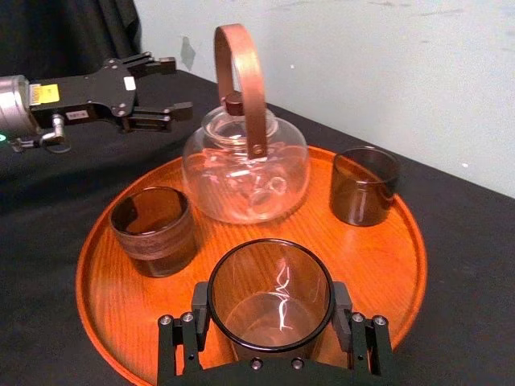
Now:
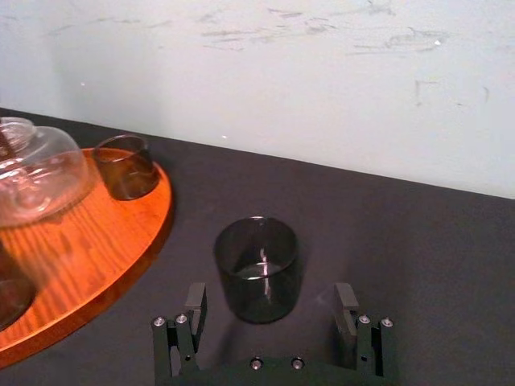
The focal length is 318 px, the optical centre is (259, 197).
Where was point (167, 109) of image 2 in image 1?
[395, 115]
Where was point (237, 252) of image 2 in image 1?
out of view
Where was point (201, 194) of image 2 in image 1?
[451, 243]
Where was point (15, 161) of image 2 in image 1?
[261, 160]
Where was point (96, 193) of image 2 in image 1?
[315, 205]
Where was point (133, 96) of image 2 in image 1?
[354, 92]
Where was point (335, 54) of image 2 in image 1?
out of view
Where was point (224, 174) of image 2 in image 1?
[475, 220]
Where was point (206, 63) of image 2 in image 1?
[492, 72]
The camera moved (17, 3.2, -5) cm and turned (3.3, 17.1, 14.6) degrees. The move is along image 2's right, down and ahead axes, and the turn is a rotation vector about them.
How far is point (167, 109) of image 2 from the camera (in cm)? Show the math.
In image 1: (395, 115)
Lens distortion: small
With the camera's turn undone = (395, 115) rotated by (-3.3, -17.1, -14.6) degrees = (272, 121)
Disparity in x = 272 - 167 = 105 px
Pixels from centre = 272 - 259 = 13 px
Depth = (focal length · move right - pixels from centre · move ahead) / disparity = (318 · 17 - 13 · (-5)) / 105 = (5406 - (-65)) / 105 = 5471 / 105 = 52.1 cm
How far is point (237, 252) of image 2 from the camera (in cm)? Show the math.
In image 1: out of view, so can't triangulate
Depth by eye ≈ 27.7 cm
